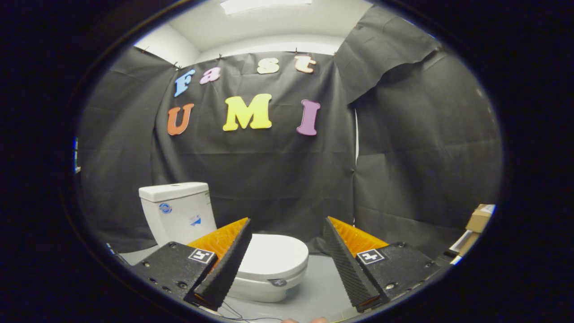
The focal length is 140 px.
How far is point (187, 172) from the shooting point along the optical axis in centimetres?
101.6

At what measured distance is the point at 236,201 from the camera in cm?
106.0

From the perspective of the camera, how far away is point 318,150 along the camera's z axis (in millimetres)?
1041

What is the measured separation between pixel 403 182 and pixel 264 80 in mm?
1279

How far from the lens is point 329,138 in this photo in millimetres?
1011

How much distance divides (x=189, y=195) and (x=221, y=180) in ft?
1.908

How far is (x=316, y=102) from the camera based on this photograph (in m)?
1.002

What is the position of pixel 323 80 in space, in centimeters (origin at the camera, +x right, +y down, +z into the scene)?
(26.1, -78.1, 96.7)

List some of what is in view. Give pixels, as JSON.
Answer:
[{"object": "bowl", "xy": [264, 287]}, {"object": "white lid", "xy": [273, 253]}]

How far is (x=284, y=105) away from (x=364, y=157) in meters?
0.713

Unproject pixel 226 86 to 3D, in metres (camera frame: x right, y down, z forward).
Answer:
(-0.579, -0.791, 1.013)

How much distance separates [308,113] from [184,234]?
1127mm

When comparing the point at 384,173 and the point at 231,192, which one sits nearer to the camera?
the point at 384,173

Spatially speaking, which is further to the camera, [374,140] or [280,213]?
[280,213]

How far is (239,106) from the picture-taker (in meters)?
1.007

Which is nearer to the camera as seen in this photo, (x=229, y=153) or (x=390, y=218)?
(x=390, y=218)

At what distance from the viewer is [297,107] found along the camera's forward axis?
101.2 centimetres

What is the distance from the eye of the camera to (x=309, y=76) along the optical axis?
0.995 meters
